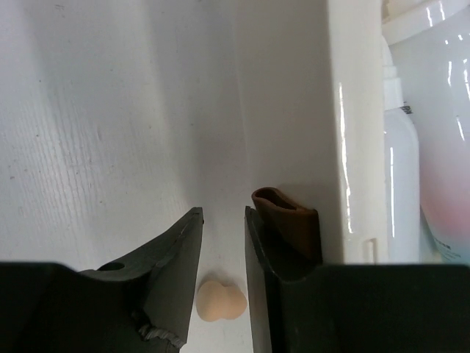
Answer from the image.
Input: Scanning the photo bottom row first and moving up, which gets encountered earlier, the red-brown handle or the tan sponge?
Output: the tan sponge
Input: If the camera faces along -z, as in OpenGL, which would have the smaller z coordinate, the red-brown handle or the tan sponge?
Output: the tan sponge
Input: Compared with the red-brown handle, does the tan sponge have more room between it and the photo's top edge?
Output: yes
